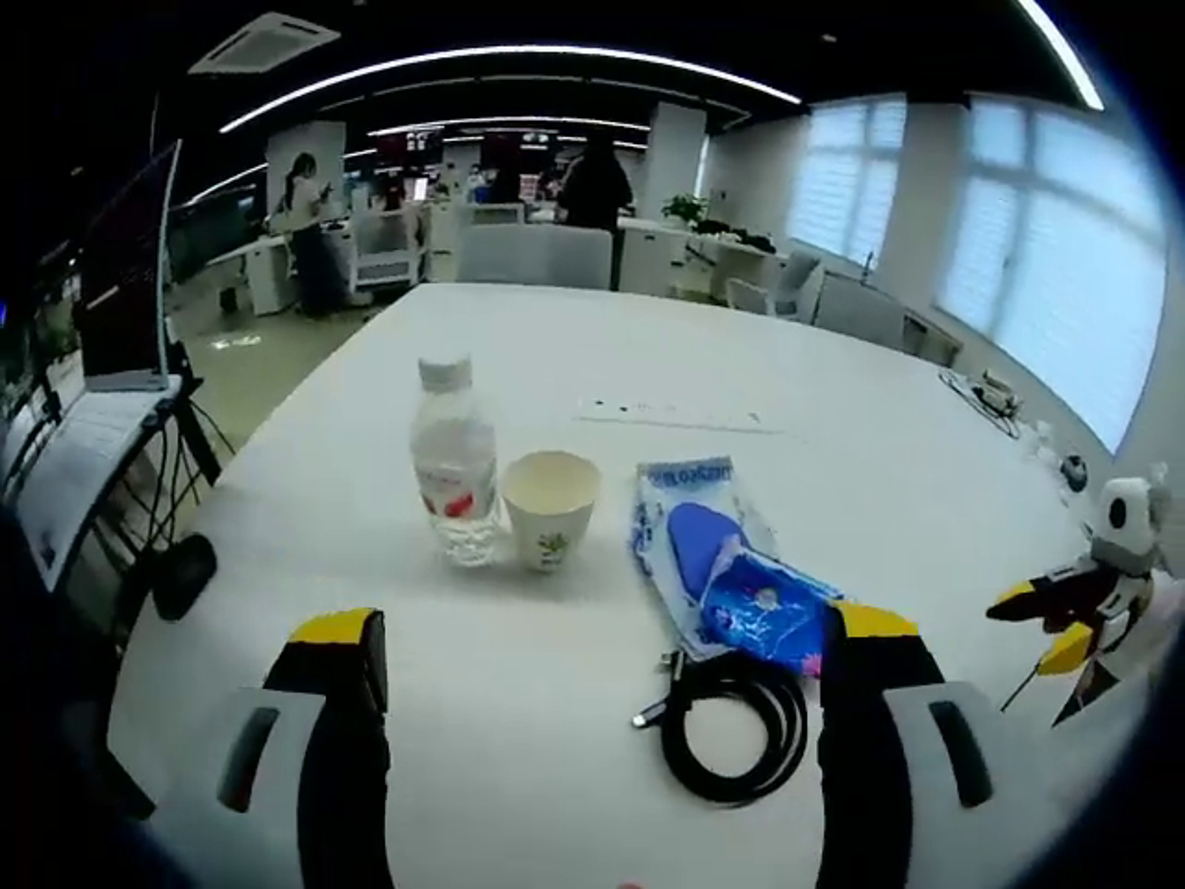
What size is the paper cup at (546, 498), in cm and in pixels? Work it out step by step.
Real span ≈ 9.2 cm
Edge pixels: (528, 565), (559, 453)
Span in the image = sqrt((559 - 528)^2 + (565 - 453)^2) = 116 px
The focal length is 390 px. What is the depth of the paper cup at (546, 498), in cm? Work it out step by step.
Depth = focal length * real span / span in the image = 390 * 9.2 / 116 = 30.9 cm
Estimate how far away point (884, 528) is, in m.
0.380
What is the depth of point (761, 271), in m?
2.859
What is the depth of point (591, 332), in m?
0.733
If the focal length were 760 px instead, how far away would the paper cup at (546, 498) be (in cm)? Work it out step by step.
Depth = focal length * real span / span in the image = 760 * 9.2 / 116 = 60.3 cm
